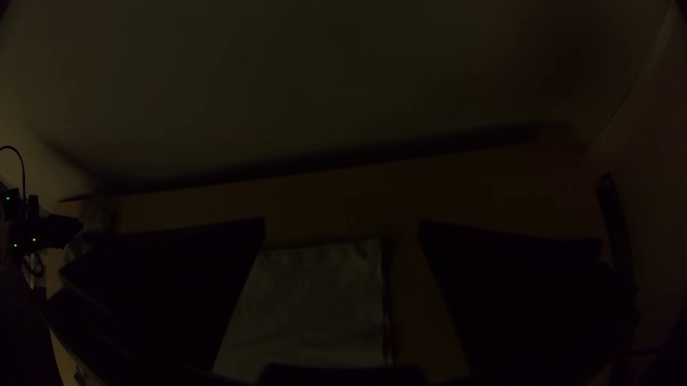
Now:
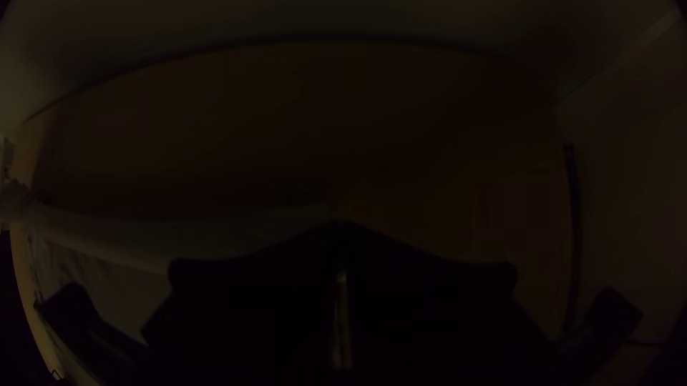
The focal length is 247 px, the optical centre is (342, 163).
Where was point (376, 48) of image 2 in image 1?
[416, 166]
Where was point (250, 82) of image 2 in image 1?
[296, 217]
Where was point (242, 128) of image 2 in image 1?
[294, 266]
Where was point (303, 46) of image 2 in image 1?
[343, 173]
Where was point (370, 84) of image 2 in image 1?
[415, 210]
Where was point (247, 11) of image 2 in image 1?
[281, 138]
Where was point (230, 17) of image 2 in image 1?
[264, 145]
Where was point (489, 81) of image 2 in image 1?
[529, 170]
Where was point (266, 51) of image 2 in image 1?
[307, 181]
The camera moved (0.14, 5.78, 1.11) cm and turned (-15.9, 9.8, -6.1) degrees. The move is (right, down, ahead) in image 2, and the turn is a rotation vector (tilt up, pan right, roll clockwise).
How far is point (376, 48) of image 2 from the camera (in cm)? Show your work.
In image 1: (416, 166)
Lens distortion: too large to triangulate
Depth ~ 22.8 cm
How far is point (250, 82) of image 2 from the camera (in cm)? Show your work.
In image 1: (296, 217)
Lens distortion: too large to triangulate
Depth ~ 21.1 cm
